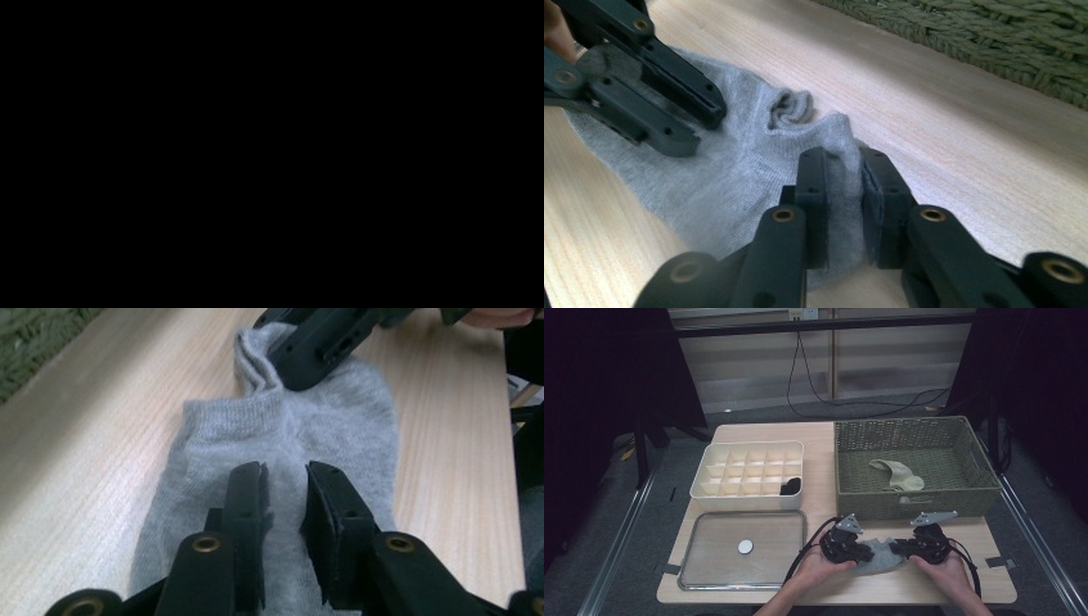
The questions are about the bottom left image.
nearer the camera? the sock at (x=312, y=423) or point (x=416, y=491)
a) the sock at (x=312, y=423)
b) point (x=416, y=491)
a

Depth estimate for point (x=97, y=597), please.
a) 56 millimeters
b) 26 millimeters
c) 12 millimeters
a

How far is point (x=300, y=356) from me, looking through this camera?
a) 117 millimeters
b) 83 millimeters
a

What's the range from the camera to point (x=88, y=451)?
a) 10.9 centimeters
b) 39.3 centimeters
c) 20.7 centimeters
a

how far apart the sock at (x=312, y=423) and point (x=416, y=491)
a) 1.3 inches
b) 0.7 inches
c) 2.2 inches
c

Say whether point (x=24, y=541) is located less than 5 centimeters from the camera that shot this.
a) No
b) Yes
a

